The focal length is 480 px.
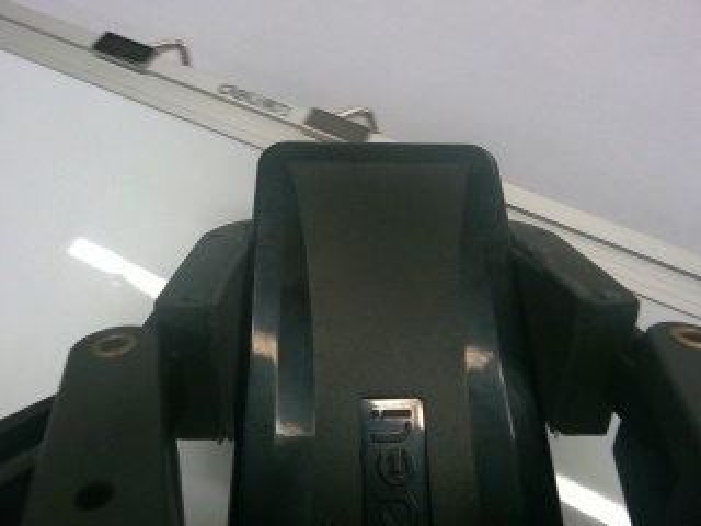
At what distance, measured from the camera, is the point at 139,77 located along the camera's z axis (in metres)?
0.14

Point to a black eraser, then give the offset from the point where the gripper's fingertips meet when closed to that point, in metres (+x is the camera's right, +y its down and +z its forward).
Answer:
[375,272], offset (-0.002, -0.007, -0.031)

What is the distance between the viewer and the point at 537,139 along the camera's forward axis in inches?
5.99

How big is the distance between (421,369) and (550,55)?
0.14 metres

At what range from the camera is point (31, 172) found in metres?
0.12

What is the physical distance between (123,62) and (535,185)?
0.419 feet

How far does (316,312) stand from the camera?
0.08 metres

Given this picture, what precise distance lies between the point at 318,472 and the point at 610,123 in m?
0.15

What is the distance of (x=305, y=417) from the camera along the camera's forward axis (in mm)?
70

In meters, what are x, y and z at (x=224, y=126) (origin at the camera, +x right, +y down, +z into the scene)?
(-0.036, -0.039, 0.133)

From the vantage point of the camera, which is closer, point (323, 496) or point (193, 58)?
point (323, 496)

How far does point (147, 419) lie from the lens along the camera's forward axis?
0.172ft

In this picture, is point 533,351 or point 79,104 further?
point 79,104

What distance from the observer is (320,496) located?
2.56 inches

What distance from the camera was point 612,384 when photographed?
7.0 cm

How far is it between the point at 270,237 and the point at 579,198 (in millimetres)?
101

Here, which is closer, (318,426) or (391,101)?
(318,426)

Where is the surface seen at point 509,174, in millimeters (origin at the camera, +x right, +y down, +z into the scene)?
(48, -27, 145)
